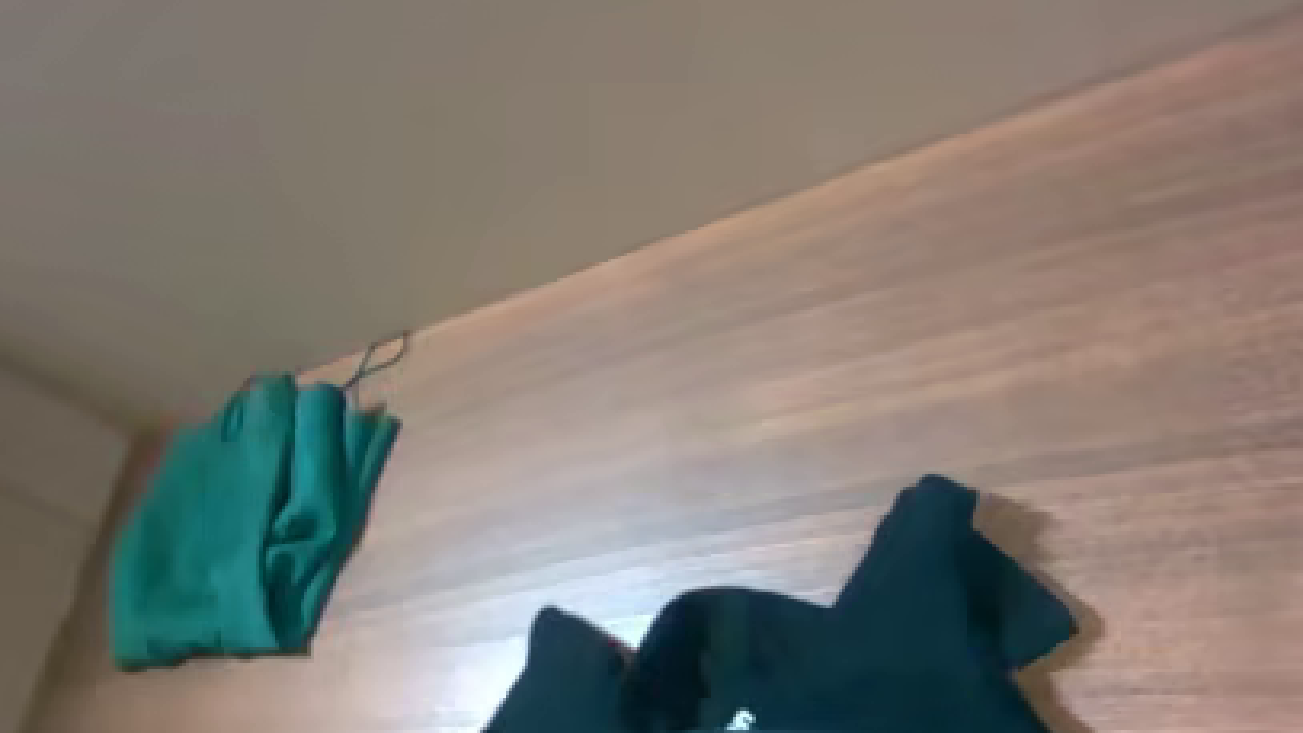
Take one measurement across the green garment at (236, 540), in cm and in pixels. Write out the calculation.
Physical span ≈ 23.6 cm
Opposite edges: (180, 662), (307, 389)
Apparent span = √((307 − 180)² + (662 − 389)²) = 301 px
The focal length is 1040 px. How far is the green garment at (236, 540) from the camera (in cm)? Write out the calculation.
Depth = focal length × physical span / apparent span = 1040 × 23.6 / 301 = 81.5 cm
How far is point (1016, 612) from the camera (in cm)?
45.0
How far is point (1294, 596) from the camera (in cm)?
39.1
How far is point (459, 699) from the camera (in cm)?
63.6
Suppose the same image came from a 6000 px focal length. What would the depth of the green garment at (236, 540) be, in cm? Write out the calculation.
Depth = focal length × physical span / apparent span = 6000 × 23.6 / 301 = 470.4 cm
